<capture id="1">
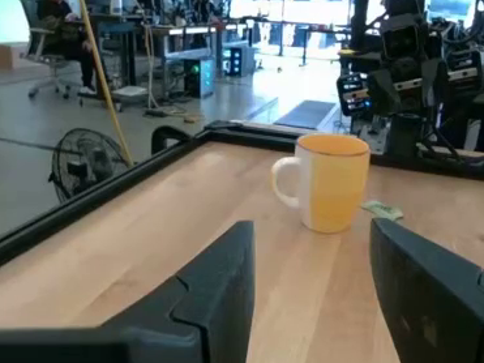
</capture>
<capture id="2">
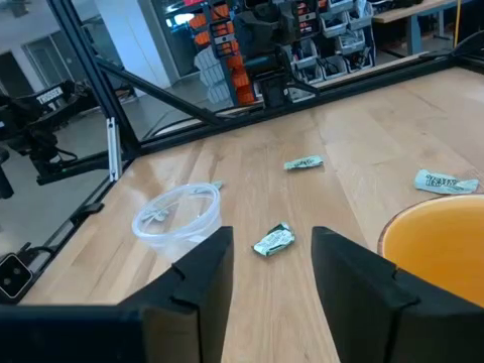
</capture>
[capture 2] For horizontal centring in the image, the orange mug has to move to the left.
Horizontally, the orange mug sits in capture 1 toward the right.
